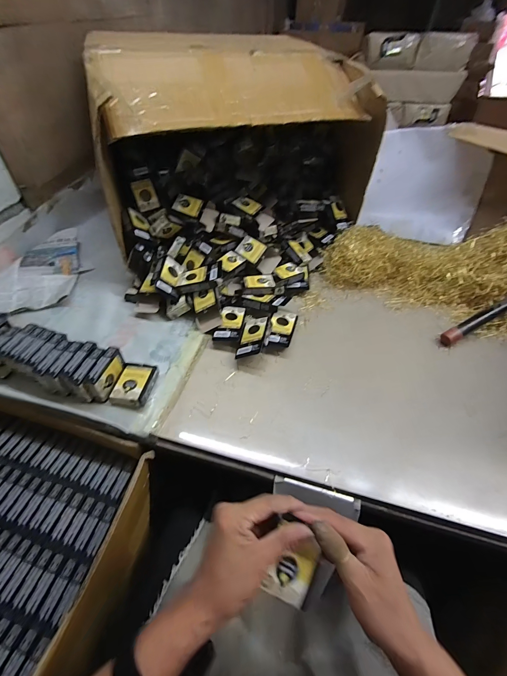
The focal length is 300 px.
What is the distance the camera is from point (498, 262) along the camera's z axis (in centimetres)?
63.0

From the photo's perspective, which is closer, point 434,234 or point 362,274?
point 362,274

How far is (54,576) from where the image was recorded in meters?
0.395

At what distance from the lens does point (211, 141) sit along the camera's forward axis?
756 millimetres

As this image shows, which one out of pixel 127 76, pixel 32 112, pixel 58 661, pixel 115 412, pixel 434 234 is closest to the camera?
pixel 58 661

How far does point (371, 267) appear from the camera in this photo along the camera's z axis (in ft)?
2.259

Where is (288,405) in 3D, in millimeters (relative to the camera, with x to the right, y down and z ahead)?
(57, 110, 487)

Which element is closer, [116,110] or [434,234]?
[116,110]

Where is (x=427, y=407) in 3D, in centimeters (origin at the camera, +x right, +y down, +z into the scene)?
(29.3, 11.6, 49.8)

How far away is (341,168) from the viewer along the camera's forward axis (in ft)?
2.438

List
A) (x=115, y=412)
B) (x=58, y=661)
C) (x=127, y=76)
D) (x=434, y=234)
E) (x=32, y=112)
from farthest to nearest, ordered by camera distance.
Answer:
(x=434, y=234), (x=32, y=112), (x=127, y=76), (x=115, y=412), (x=58, y=661)

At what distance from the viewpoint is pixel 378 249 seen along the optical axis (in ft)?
2.228

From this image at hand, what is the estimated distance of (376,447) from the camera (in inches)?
17.95

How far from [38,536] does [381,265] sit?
31.85 inches

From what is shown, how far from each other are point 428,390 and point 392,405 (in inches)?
2.95

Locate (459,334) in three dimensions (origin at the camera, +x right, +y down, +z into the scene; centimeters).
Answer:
(40.1, -0.7, 57.7)

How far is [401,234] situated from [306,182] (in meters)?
0.386

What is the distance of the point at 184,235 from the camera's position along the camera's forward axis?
0.681 metres

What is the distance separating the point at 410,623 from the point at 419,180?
971mm

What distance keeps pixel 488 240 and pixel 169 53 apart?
0.753 metres

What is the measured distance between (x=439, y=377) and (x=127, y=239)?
0.666 metres

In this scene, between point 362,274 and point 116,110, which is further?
point 362,274

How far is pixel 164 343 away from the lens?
0.566 metres
